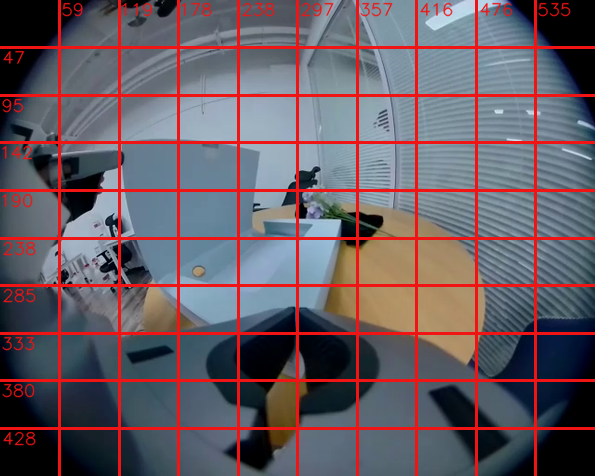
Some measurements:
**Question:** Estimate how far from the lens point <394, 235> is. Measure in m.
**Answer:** 0.363 m.

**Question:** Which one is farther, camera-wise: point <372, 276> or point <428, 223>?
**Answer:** Point <428, 223>.

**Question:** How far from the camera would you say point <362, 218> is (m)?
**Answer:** 0.446 m.

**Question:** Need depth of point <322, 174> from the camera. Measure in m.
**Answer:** 1.580 m.

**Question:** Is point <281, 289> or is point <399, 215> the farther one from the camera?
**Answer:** Point <399, 215>.

